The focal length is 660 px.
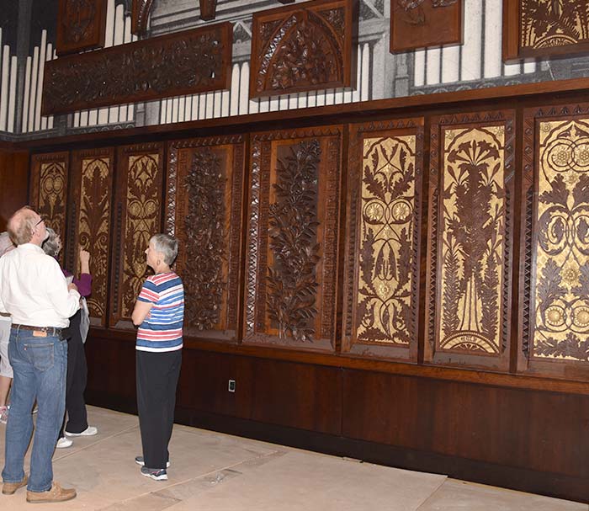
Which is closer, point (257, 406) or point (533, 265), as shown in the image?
point (533, 265)

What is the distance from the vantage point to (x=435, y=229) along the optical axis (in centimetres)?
453

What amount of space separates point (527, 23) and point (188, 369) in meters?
3.71

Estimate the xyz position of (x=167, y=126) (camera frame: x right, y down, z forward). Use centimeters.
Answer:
(-112, -114, 581)

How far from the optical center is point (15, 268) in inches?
140

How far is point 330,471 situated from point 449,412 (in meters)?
0.89

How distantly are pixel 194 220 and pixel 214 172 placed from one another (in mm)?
451

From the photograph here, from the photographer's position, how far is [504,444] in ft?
13.8

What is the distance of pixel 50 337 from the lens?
351 cm

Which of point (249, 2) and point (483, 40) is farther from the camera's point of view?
point (249, 2)

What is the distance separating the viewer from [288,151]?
5188 mm

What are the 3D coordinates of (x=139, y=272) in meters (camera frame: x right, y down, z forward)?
(-1.41, 0.15, 5.96)

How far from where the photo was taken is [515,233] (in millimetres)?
4266

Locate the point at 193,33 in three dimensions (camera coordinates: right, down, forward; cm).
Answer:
(-90, -196, 580)

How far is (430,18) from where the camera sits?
15.3 ft

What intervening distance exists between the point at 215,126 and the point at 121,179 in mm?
1186

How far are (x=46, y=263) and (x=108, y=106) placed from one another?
324 centimetres

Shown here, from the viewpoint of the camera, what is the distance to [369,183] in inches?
189

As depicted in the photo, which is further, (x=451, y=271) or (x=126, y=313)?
(x=126, y=313)

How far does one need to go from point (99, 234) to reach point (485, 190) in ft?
12.1

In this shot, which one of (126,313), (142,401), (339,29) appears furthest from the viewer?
(126,313)

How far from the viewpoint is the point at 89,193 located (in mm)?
6371

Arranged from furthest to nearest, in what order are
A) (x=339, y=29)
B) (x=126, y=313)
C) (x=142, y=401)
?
(x=126, y=313)
(x=339, y=29)
(x=142, y=401)
